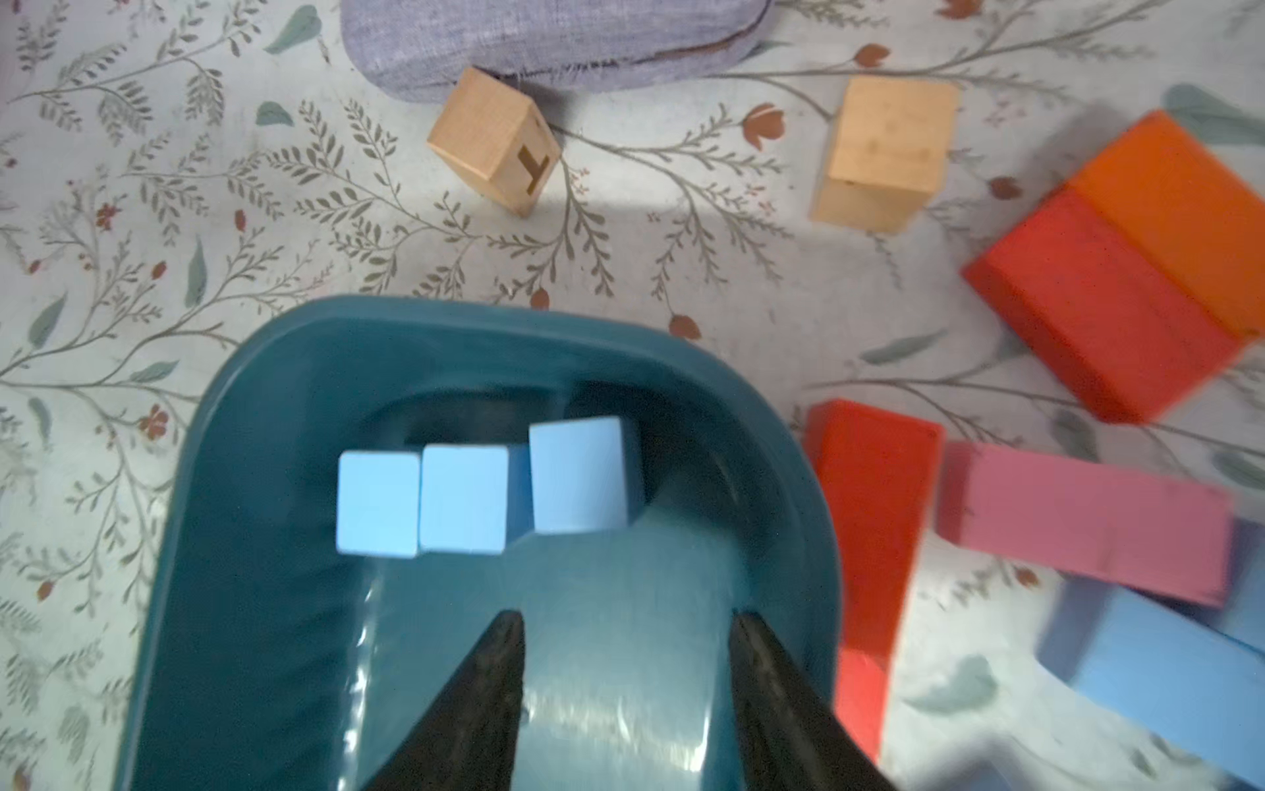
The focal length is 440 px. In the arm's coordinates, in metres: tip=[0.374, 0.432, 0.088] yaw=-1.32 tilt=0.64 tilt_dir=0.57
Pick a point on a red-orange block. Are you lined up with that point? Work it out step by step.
Red-orange block: pixel (1130, 275)
Spot straight below the gripper: (670, 569)
Gap right in the picture ≈ 0.132 m
Gap up in the picture ≈ 0.085 m
Picture right, in the arm's axes = (cos(yaw), sin(yaw)) = (cos(-1.32), sin(-1.32)) = (0.248, -0.969)
Picture up, in the arm's axes = (-sin(yaw), cos(yaw)) = (0.969, 0.248)
Move = gap right × picture right + gap up × picture up = 0.132 × (0.248, -0.969) + 0.085 × (0.969, 0.248) = (0.115, -0.107) m
Target = tip + move = (0.374, 0.432) + (0.115, -0.107) = (0.489, 0.325) m
Length of the move = √(0.115² + (-0.107)²) = 0.157 m
Lined up (within 0.02 m)? 0.157 ≥ 0.02, so no
